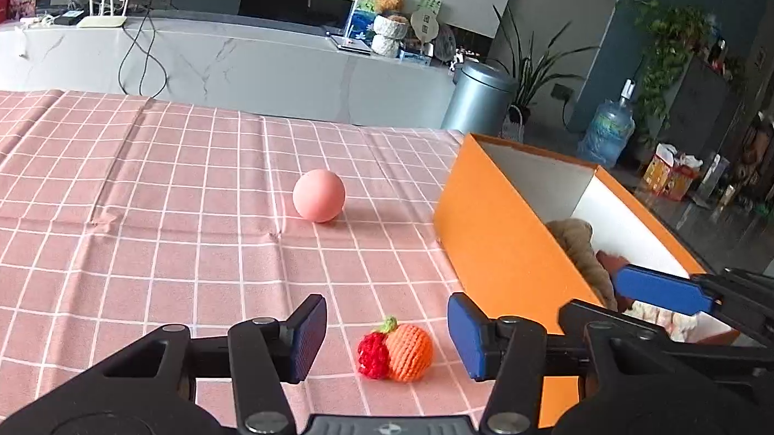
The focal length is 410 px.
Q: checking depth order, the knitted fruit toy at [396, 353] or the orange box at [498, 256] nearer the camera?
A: The knitted fruit toy.
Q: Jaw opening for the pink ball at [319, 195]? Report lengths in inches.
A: 2.0 in.
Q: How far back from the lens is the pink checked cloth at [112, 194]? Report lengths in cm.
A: 33.8 cm.
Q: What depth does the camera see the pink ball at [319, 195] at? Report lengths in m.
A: 0.376 m.
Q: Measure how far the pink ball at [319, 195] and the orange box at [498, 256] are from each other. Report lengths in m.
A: 0.169 m.
